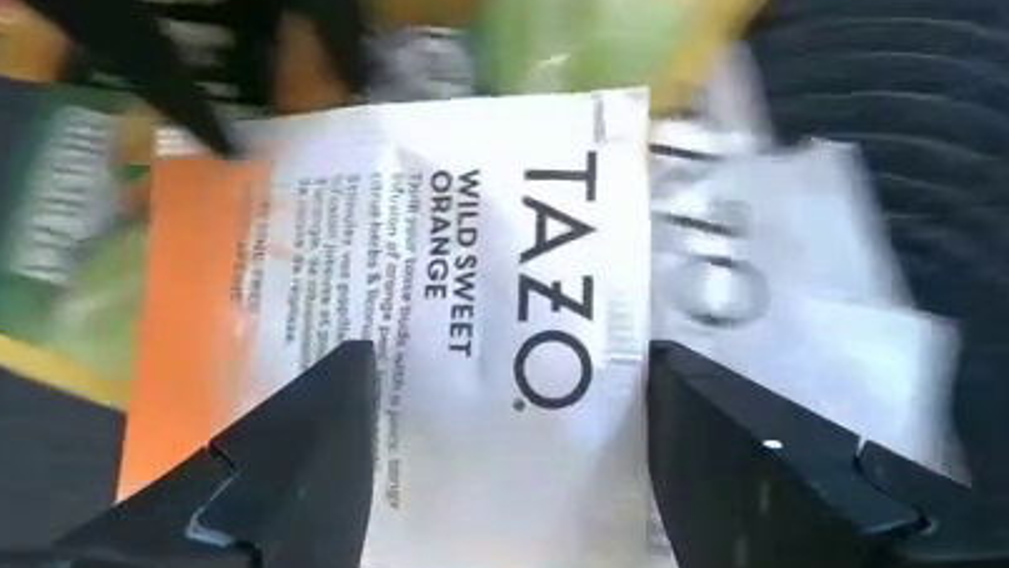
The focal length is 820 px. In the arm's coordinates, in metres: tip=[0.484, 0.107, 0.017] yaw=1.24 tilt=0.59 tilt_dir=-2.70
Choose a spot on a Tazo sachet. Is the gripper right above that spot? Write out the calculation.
Tazo sachet: at (501, 341)
Going straight down, the gripper lands at: (525, 388)
Gap right in the picture ≈ -0.003 m
Gap up in the picture ≈ 0.006 m
Picture right, in the arm's axes = (cos(yaw), sin(yaw)) = (cos(1.24), sin(1.24)) = (0.325, 0.946)
Picture up, in the arm's axes = (-sin(yaw), cos(yaw)) = (-0.946, 0.325)
Move = gap right × picture right + gap up × picture up = -0.003 × (0.325, 0.946) + 0.006 × (-0.946, 0.325) = (-0.007, -0.001) m
New position = tip + move = (0.484, 0.107) + (-0.007, -0.001) = (0.477, 0.106) m
Distance to move = √((-0.007)² + (-0.001)²) = 0.007 m
Lined up (within 0.02 m)? 0.007 < 0.02, so yes
